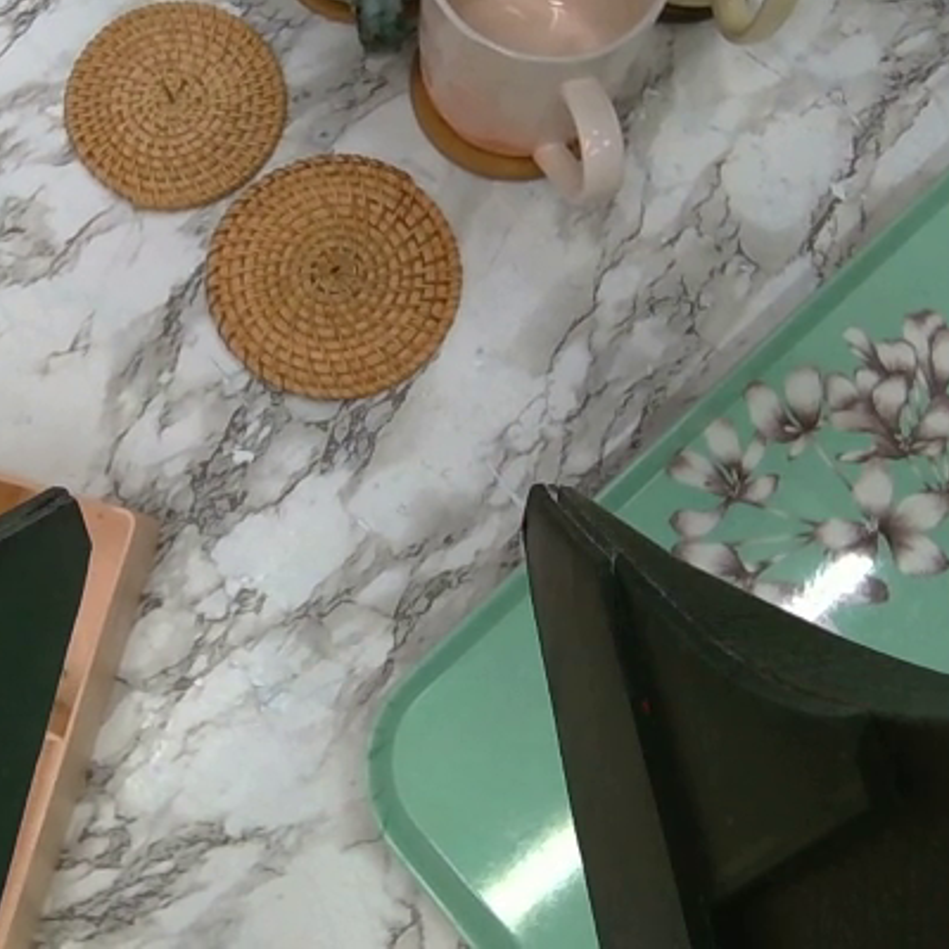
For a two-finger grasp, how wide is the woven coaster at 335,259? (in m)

Close to 0.107 metres.

